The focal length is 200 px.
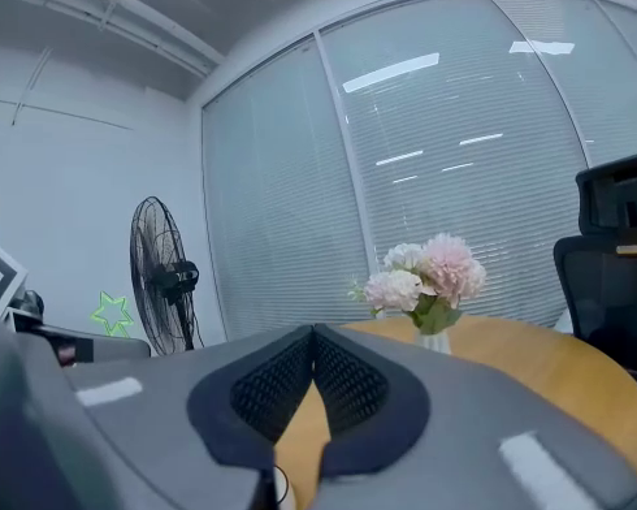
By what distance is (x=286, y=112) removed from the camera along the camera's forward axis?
0.948 m

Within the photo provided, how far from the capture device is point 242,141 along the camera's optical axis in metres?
1.106

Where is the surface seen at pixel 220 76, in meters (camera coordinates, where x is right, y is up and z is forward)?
(-0.824, 1.467, 1.130)

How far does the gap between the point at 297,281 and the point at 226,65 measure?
181.4 centimetres

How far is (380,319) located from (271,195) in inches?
33.37

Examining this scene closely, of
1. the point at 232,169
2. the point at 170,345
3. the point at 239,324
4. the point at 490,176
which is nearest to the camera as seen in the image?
the point at 490,176

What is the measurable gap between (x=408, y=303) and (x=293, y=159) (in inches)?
38.60

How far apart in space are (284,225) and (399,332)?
2.447ft

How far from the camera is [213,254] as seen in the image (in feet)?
4.349

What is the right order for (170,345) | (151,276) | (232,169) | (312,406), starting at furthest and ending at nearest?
1. (232,169)
2. (170,345)
3. (151,276)
4. (312,406)

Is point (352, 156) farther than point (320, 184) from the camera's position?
No

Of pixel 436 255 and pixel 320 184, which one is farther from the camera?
pixel 320 184

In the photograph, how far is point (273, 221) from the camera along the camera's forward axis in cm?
106.6

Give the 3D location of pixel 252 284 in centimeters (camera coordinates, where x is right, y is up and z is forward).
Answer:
(-40.4, -18.7, 118.8)

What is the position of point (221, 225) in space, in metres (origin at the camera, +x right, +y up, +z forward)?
(-0.668, 0.190, 1.259)

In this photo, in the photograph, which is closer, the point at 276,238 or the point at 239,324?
the point at 276,238

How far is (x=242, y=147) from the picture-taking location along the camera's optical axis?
3.642ft

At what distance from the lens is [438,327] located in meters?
0.248

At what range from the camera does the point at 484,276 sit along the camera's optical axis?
0.193 meters

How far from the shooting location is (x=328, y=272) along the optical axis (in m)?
0.965

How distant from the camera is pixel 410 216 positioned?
776 mm

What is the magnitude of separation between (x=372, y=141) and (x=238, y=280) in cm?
112.9

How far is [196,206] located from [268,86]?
1.008 m
